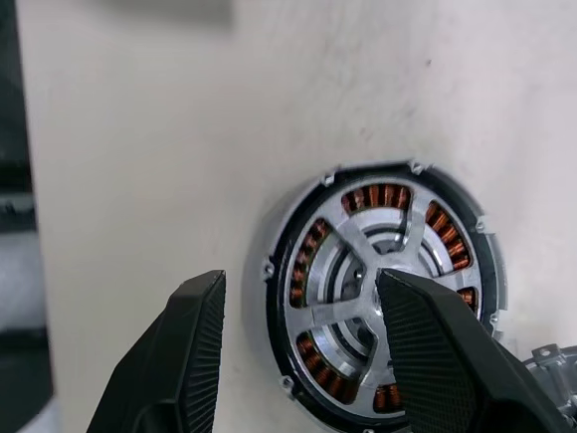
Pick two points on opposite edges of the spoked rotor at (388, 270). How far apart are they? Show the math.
Real span ≈ 9.6 cm
Opposite edges: (282, 389), (463, 187)
Apparent span = √((463 - 282)² + (389 - 187)²) = 271 px
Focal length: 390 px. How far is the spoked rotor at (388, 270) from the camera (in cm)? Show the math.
Distance = focal length · real span / apparent span = 390 · 9.6 / 271 = 13.8 cm
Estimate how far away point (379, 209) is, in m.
0.136
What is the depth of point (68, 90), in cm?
12.8
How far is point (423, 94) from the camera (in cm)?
16.6
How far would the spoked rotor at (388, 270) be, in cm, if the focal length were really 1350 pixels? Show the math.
Distance = focal length · real span / apparent span = 1350 · 9.6 / 271 = 47.8 cm
